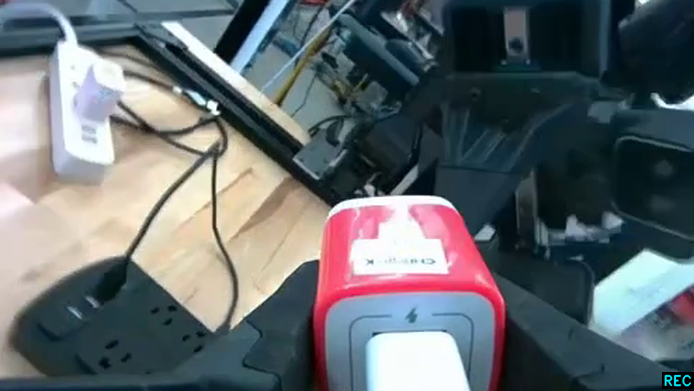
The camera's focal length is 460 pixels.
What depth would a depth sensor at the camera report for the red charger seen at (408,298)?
The depth of the red charger seen at (408,298) is 74 millimeters.
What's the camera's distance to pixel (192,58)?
The distance from the camera to pixel (192,58) comes out to 721 millimeters.
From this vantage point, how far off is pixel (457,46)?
The camera is separated from pixel (457,46) by 192 millimeters.
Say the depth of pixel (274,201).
Looking through the camera, pixel (274,201) is about 605 millimeters away.
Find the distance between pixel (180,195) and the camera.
The range from the camera to pixel (180,195) is 493 millimeters.
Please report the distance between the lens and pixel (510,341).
Pixel (510,341) sits 75 millimeters from the camera.
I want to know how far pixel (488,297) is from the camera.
The camera sees pixel (488,297) at a depth of 74 millimeters.
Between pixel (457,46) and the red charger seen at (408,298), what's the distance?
Measured point to point, pixel (457,46) and the red charger seen at (408,298) are 146 millimeters apart.
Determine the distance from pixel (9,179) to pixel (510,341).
The distance of pixel (9,179) from pixel (510,341) is about 428 millimeters.
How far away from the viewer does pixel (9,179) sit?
Relative to the camera, pixel (9,179) sits at a depth of 374 millimeters.
